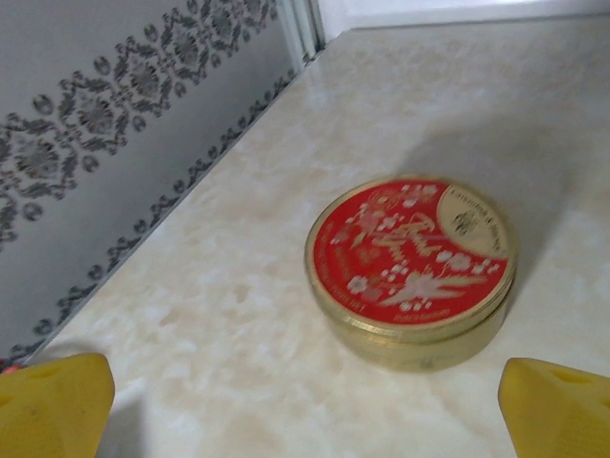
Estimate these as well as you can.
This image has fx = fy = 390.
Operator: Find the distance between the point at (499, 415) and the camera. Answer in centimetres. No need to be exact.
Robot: 16
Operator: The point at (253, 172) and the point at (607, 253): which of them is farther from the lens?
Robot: point at (253, 172)
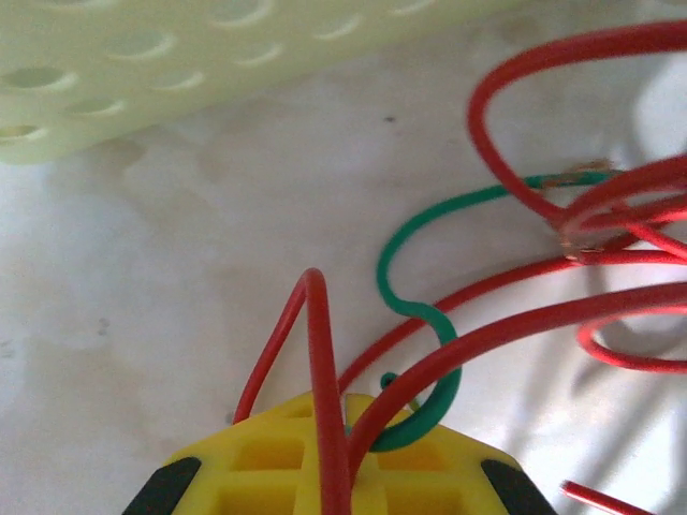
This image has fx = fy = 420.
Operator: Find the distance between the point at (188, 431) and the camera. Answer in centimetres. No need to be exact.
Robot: 10
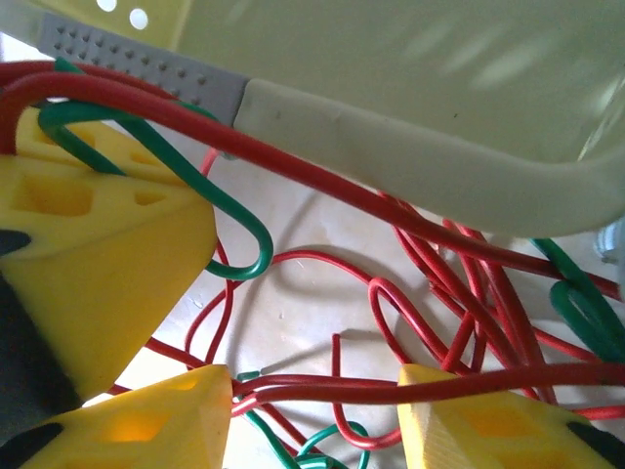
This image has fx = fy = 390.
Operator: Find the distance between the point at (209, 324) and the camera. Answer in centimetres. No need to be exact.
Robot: 18
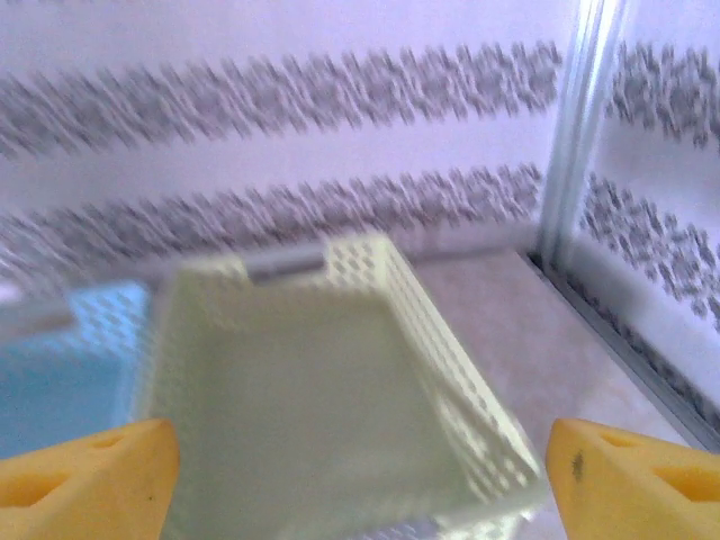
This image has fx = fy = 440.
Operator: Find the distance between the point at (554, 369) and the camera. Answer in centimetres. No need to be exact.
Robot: 39
